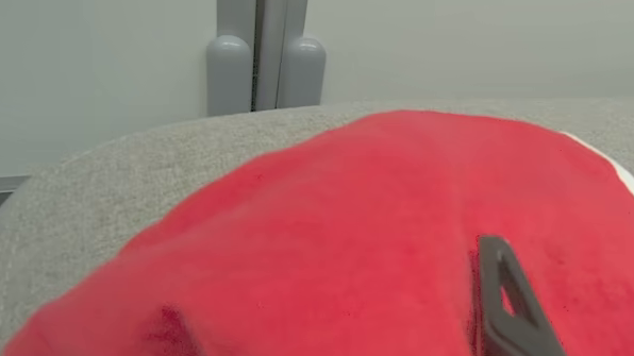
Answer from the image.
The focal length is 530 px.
### Calculate the distance from the surface at (360, 16) to the surface at (622, 20). I need it in meters.
0.342

### camera to the surface at (71, 73) distance pls
I need it in meters.
0.506

### Can you estimate how far the surface at (190, 51) is from the surface at (71, 73) in meters?
0.099

### At what distance from the camera does the surface at (190, 51) appear in meters?
0.514

### What distance is the surface at (186, 24) from the camera at in meters?
0.496

### Depth to the surface at (360, 16), please. I need it in meters.
0.527

### The surface at (579, 7) — depth in meters?
0.568

